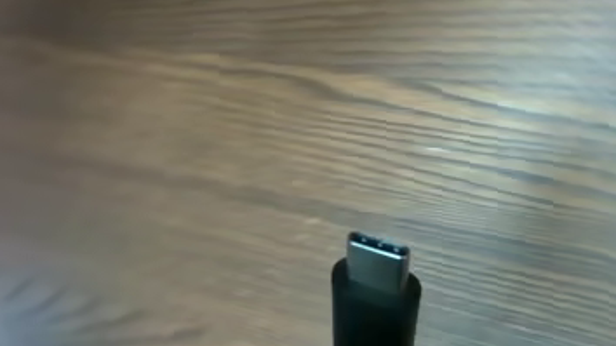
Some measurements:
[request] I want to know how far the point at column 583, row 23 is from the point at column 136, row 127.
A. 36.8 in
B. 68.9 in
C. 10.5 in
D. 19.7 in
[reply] C. 10.5 in
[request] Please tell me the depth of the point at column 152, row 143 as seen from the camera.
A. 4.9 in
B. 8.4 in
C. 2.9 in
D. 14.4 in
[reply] D. 14.4 in
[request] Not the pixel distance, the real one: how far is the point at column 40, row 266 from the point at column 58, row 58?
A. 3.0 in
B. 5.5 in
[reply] B. 5.5 in
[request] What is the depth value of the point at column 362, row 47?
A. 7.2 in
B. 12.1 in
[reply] B. 12.1 in
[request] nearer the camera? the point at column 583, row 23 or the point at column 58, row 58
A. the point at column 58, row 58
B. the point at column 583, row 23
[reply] B. the point at column 583, row 23
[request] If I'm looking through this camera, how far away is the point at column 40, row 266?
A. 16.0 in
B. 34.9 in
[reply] A. 16.0 in
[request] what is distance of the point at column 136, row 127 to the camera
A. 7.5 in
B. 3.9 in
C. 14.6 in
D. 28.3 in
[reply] C. 14.6 in
